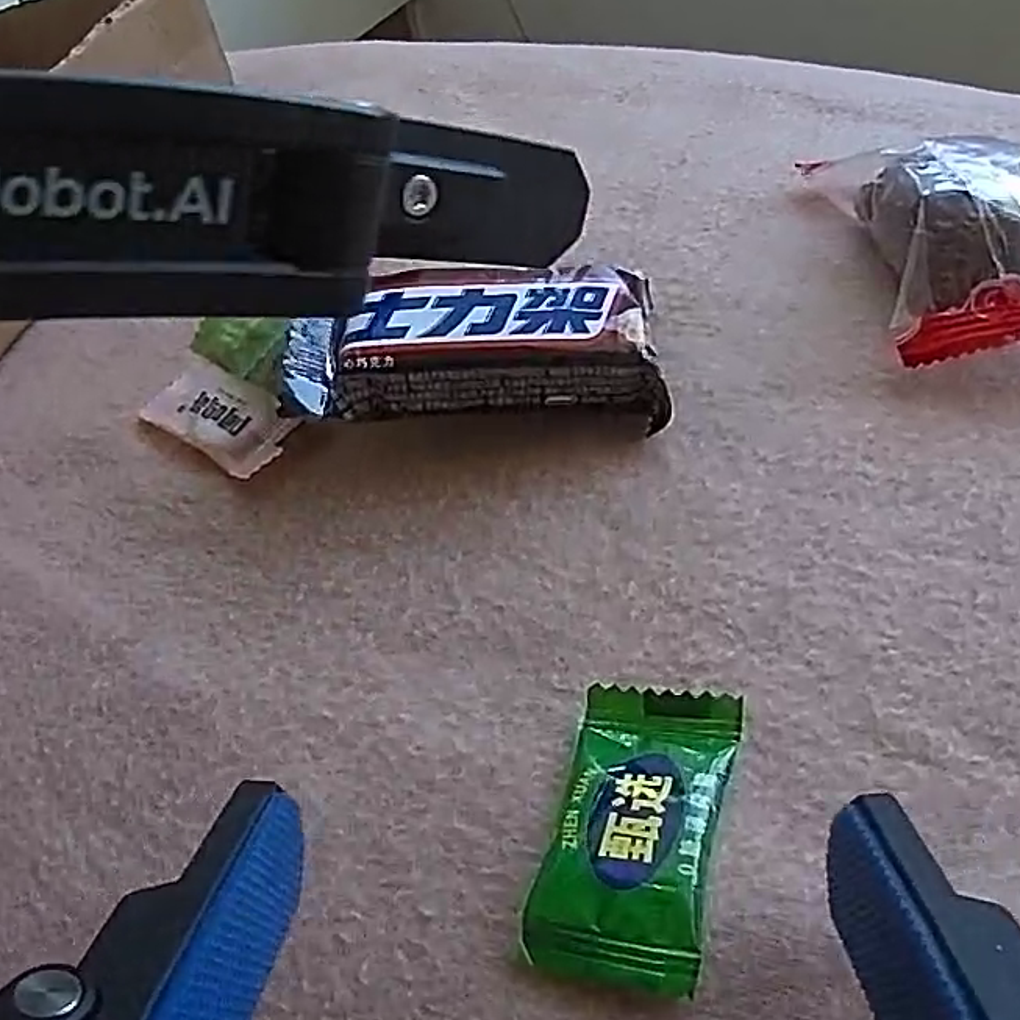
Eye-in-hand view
The green candy packet located at (614, 906) width? 21 millimetres
What's nearer the camera in this picture, the cardboard box located at (138, 25) or the red-edged packet located at (980, 230)? the red-edged packet
What distance is the green candy packet located at (614, 906) from the camera at? 124 millimetres
